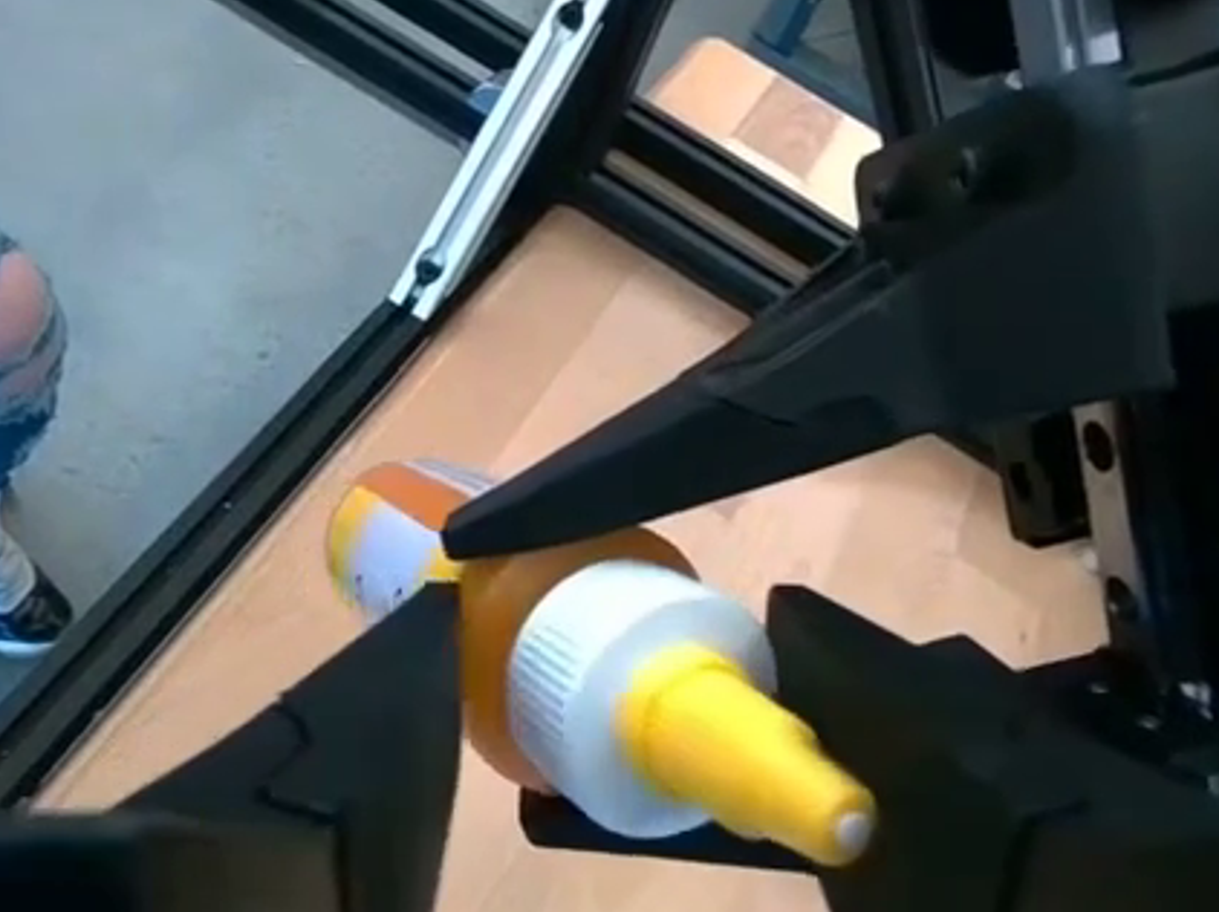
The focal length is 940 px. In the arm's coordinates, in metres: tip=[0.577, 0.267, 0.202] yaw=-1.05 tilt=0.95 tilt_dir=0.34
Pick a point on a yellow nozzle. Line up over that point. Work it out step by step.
Yellow nozzle: pixel (738, 748)
Spot straight below the gripper: (626, 630)
Offset right in the image ≈ 0.005 m
Offset up in the image ≈ -0.018 m
Image right, in the arm's axes = (cos(yaw), sin(yaw)) = (cos(-1.05), sin(-1.05)) = (0.498, -0.867)
Image up, in the arm's axes = (-sin(yaw), cos(yaw)) = (0.867, 0.498)
Move = offset right × image right + offset up × image up = 0.005 × (0.498, -0.867) + (-0.018) × (0.867, 0.498) = (-0.013, -0.013) m
Goal = tip + move = (0.577, 0.267) + (-0.013, -0.013) = (0.564, 0.254) m
Distance to move = √((-0.013)² + (-0.013)²) = 0.018 m
Lined up to begin with (within 0.02 m)? 0.018 < 0.02, so yes
